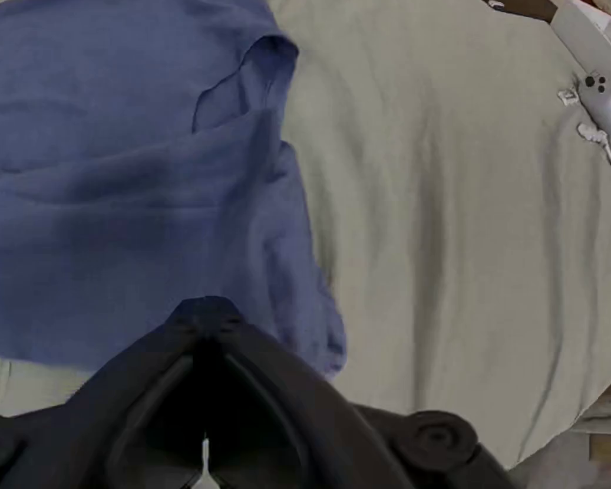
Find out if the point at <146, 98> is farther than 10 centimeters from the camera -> yes
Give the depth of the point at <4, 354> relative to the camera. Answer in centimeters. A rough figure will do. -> approx. 13 centimeters
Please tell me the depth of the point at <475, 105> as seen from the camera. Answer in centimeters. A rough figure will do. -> approx. 26 centimeters
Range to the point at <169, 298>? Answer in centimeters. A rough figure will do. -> approx. 16 centimeters
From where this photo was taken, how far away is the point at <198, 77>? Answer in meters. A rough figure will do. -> approx. 0.22 meters
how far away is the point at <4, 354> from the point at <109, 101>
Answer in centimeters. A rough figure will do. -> approx. 19 centimeters
